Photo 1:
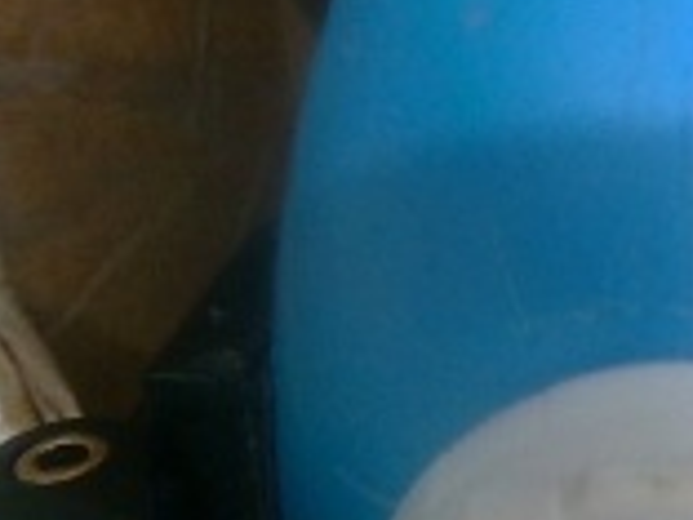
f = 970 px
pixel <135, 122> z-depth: 10.0 centimetres
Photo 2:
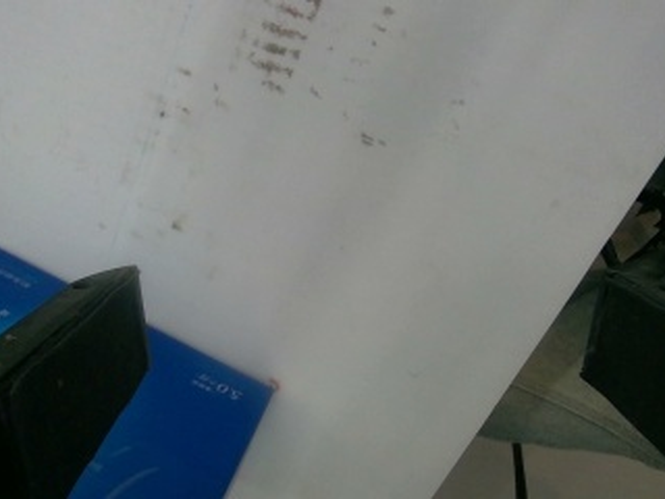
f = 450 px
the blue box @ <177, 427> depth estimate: 25.8 centimetres
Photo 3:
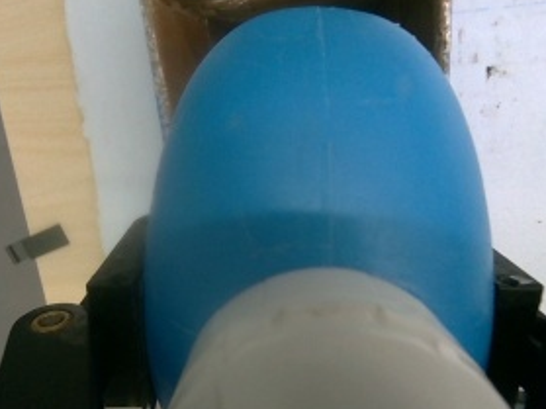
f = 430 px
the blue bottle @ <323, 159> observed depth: 7.0 centimetres
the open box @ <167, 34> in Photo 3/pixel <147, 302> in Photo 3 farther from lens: the open box @ <167, 34> in Photo 3
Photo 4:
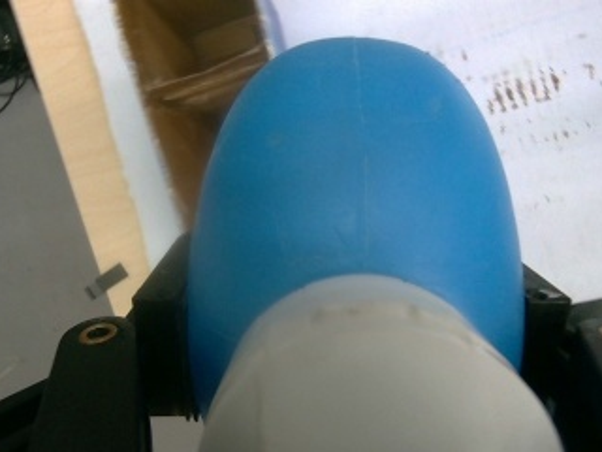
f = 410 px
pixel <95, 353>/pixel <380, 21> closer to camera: pixel <95, 353>
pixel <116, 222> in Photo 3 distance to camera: 36.0 centimetres
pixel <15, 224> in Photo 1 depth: 8.3 centimetres
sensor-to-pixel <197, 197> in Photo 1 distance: 9.6 centimetres
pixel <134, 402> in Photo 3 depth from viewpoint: 7.6 centimetres
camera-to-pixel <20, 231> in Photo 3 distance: 107.2 centimetres
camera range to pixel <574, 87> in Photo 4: 42.5 centimetres
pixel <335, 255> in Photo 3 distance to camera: 6.7 centimetres
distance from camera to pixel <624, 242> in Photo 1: 6.6 centimetres
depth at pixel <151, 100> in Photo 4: 31.2 centimetres
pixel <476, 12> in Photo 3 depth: 29.5 centimetres
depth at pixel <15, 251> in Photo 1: 8.3 centimetres
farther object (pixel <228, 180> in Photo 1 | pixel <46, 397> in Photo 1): pixel <228, 180> in Photo 1
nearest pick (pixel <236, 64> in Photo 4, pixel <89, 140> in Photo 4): pixel <236, 64> in Photo 4
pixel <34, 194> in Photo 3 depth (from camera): 37.0 centimetres
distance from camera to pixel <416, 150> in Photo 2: 28.5 centimetres
